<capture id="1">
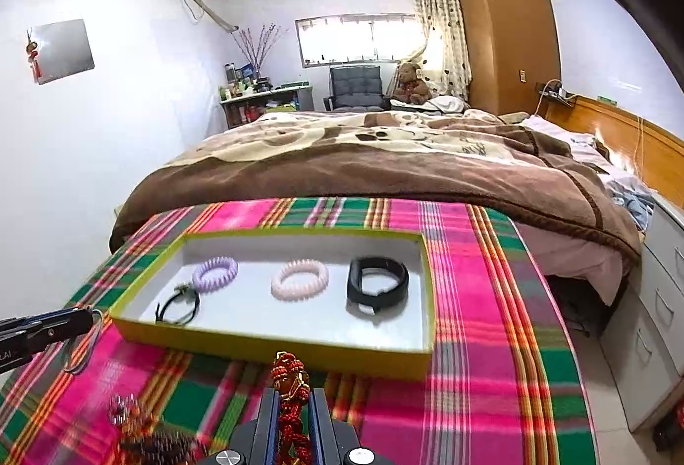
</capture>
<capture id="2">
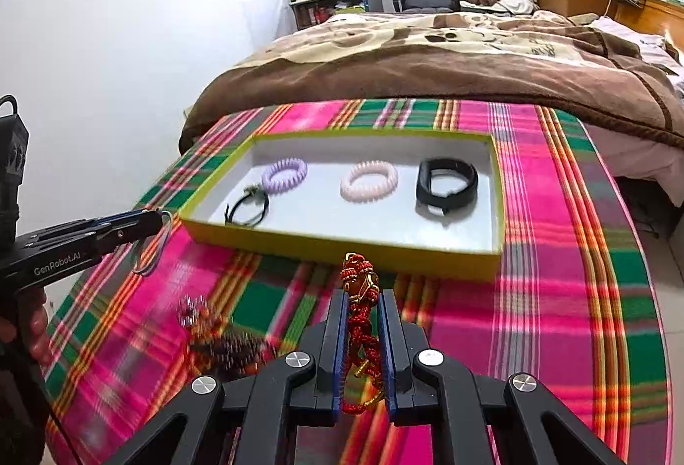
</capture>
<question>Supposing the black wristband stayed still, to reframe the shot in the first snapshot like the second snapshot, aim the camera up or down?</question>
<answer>down</answer>
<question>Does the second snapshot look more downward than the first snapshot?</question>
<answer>yes</answer>
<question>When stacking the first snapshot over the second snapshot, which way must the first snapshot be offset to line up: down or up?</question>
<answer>up</answer>
